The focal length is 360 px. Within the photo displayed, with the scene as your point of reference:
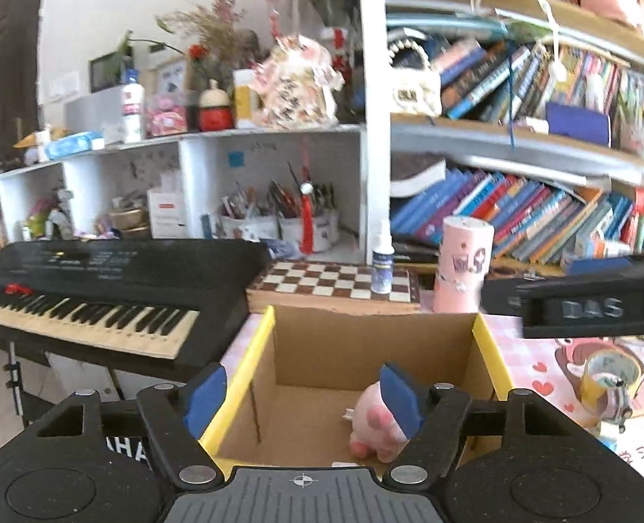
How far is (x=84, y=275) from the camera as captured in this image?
648 mm

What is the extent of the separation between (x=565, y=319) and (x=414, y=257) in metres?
0.597

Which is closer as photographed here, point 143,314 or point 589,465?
point 589,465

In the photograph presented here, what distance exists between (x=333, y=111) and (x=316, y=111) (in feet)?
0.106

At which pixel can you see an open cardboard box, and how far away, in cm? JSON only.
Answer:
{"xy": [488, 350], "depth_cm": 31.6}

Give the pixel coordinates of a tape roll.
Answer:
[610,376]

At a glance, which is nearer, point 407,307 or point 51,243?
point 407,307

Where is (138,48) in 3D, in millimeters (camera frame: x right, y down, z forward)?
(-536, -653, 841)

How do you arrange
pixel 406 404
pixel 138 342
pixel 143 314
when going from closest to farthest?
pixel 406 404, pixel 138 342, pixel 143 314

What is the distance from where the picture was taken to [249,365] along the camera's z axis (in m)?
0.301

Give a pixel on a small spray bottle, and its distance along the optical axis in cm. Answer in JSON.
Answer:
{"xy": [383, 261], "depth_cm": 54.4}

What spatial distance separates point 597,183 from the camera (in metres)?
0.663

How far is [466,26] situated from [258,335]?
0.615 m

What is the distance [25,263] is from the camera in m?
0.718

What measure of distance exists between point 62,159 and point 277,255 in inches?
25.90

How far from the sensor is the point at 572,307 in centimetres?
10.6

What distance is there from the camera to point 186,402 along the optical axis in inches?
3.77

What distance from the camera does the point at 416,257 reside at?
0.698 metres

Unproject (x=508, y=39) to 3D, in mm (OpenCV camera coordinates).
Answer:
(366, -438, 536)

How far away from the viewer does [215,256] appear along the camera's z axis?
0.694m

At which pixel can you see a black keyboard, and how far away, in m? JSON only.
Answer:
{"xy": [101, 295], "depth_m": 0.592}

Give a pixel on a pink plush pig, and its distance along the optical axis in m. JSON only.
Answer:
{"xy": [373, 424], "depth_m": 0.289}

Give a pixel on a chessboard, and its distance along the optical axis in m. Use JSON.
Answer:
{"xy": [332, 281], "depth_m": 0.611}
